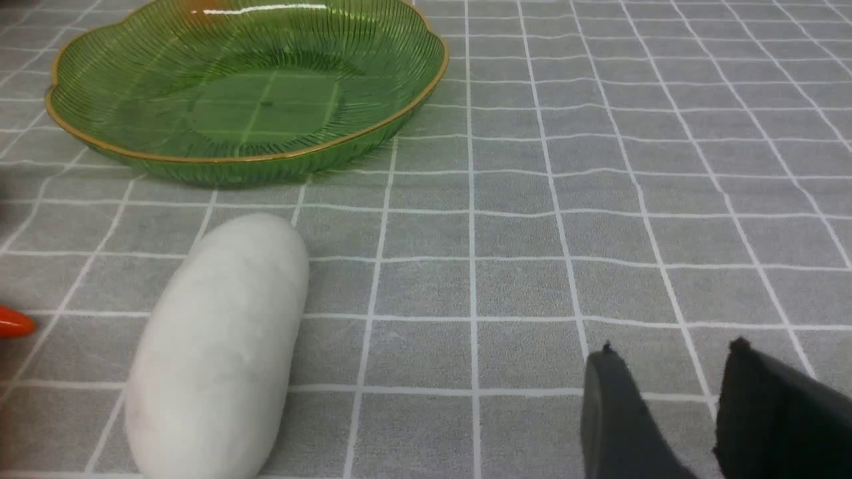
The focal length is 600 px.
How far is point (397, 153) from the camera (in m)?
0.370
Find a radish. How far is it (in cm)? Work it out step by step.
Pixel: (205, 391)
Endpoints: (143, 333), (289, 363)
Size in pixels = √((289 − 143)² + (363 − 333)²) = 149 px
Actual size ≈ 5.1 cm
Depth = focal length × actual size / size in pixels = 600 × 5.1 / 149 = 20.5 cm
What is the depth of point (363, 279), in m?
0.292
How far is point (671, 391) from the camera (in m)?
0.247
